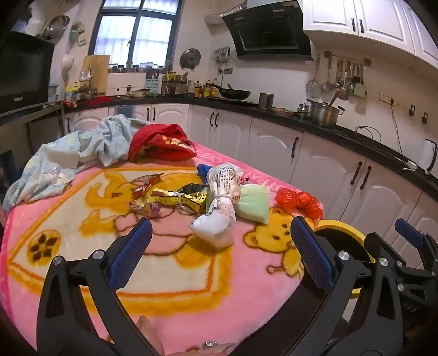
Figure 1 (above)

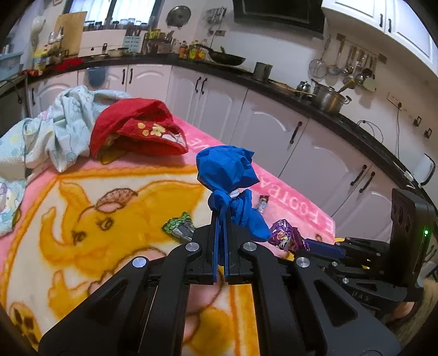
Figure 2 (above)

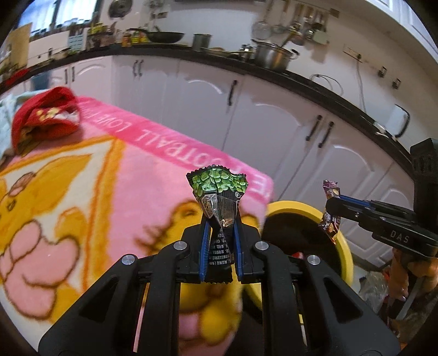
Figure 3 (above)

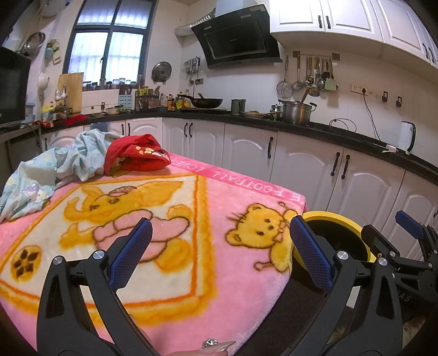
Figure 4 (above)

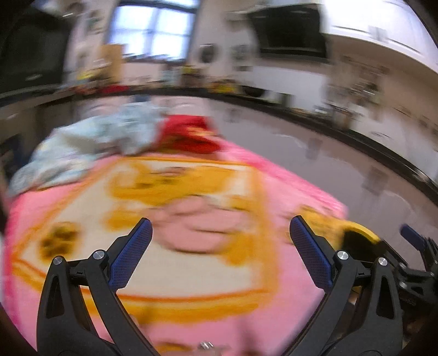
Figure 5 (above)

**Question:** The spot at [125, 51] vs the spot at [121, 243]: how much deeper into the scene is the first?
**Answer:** 121.0 cm.

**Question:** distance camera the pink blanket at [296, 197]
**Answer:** 41.2 cm.

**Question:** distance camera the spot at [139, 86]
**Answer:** 161.2 cm.

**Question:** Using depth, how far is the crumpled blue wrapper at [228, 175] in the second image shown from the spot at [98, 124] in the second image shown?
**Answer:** 32.2 cm.

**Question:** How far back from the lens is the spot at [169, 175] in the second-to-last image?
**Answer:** 52.2 cm.

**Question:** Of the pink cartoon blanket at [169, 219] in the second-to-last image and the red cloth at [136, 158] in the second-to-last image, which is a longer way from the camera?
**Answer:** The red cloth.

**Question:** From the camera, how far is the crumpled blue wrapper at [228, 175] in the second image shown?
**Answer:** 11.3 cm.

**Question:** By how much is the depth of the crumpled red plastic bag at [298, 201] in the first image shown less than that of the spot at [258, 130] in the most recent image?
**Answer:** 82.9 cm.

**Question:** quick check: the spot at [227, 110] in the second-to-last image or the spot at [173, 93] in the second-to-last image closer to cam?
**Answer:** The spot at [227, 110] in the second-to-last image.

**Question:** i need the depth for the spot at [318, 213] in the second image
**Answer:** 37.8 cm.

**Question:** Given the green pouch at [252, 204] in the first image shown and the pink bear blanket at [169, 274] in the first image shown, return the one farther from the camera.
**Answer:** The green pouch.

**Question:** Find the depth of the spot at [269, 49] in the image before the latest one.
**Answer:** 114.7 cm.

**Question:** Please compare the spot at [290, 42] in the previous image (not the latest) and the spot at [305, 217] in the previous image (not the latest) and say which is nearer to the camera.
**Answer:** The spot at [305, 217] in the previous image (not the latest).

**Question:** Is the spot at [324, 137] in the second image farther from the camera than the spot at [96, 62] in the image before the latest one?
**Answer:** No.

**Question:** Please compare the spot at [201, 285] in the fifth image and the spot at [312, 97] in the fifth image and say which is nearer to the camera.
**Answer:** The spot at [201, 285] in the fifth image.

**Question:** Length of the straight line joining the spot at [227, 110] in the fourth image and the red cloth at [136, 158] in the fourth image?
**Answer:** 133.3 cm.

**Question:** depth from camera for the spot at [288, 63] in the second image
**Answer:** 109.5 cm.

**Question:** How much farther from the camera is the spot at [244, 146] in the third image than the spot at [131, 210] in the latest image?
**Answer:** 56.0 cm.

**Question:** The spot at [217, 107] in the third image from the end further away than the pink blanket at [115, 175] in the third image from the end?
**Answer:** Yes.

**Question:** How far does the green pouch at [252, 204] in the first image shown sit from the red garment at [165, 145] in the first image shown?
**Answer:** 32.5 cm.

